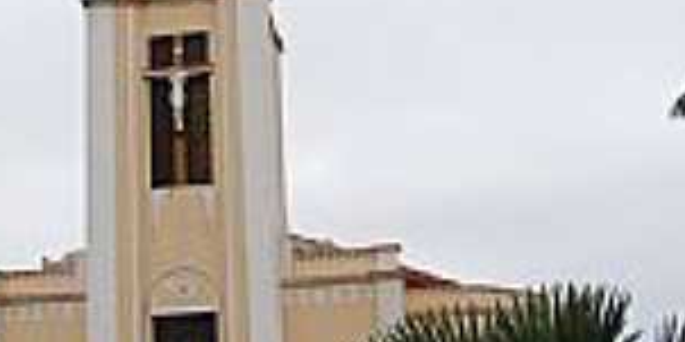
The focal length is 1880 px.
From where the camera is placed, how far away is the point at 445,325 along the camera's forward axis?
15.3 m

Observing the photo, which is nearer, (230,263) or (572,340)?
(572,340)

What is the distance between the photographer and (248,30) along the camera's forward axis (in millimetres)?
40353

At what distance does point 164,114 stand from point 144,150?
0.95 meters

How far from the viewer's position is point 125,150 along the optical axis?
40.3m

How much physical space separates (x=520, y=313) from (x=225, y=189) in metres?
24.8

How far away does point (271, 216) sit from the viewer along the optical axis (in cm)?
3946

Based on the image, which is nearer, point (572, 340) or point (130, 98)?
point (572, 340)

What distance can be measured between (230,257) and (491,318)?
79.3ft

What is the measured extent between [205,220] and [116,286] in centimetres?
234

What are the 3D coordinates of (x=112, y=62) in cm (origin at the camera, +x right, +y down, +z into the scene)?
(-501, -237, 4075)

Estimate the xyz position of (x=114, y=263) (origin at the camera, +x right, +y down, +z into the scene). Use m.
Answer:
(-4.82, 1.97, 39.58)

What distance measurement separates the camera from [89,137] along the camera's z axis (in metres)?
40.4

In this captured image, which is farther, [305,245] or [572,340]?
[305,245]

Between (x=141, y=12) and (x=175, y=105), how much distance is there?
7.65 ft

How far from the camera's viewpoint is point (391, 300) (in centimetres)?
3885

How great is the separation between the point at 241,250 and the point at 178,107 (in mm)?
3546

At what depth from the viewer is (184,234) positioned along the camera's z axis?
39.9m

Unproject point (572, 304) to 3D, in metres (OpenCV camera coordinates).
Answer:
(1.85, 1.08, 15.30)

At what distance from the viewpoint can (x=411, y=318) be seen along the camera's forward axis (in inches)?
627

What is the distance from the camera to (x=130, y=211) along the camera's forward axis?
40.0m
